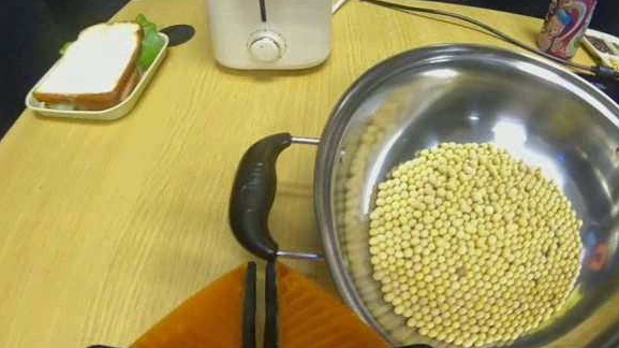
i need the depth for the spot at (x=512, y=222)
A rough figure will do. 21cm
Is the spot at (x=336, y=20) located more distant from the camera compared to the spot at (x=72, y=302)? yep
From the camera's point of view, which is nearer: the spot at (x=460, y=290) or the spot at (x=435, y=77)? the spot at (x=460, y=290)
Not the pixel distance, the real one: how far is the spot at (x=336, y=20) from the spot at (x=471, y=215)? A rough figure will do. 30cm
